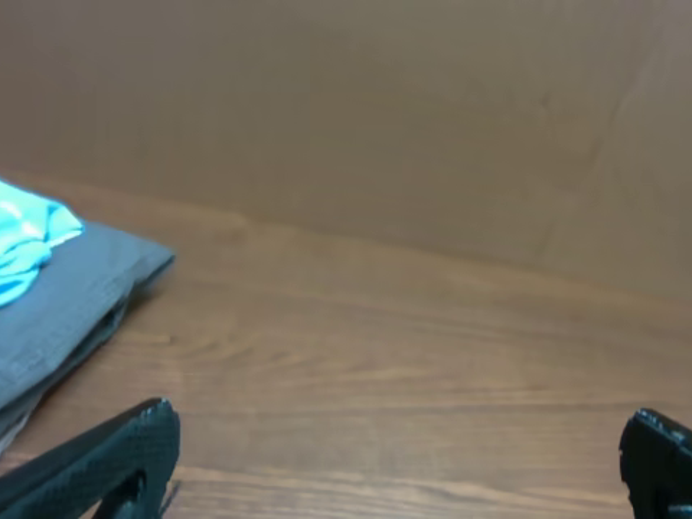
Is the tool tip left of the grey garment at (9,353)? No
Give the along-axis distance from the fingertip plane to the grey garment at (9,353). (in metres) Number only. 0.153
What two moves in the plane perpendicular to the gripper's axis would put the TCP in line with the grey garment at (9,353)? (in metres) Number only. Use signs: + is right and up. [-0.236, -0.100]
